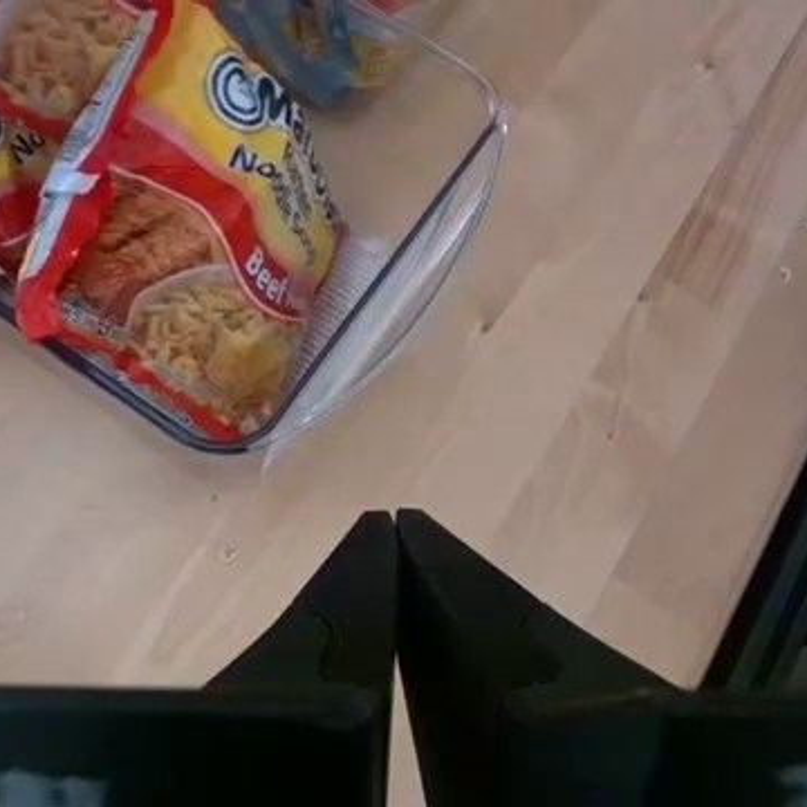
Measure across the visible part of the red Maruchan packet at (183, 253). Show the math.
True size ≈ 10.3 cm
Opposite edges: (118, 370), (277, 84)
Size in pixels = √((277 - 118)² + (370 - 84)²) = 327 px
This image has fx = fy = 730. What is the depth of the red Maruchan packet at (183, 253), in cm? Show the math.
Depth = focal length · true size / size in pixels = 730 · 10.3 / 327 = 23.0 cm
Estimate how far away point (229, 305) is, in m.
0.222
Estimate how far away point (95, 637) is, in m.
0.272
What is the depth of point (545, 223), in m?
0.339
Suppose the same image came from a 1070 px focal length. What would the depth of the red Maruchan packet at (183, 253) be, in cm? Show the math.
Depth = focal length · true size / size in pixels = 1070 · 10.3 / 327 = 33.7 cm
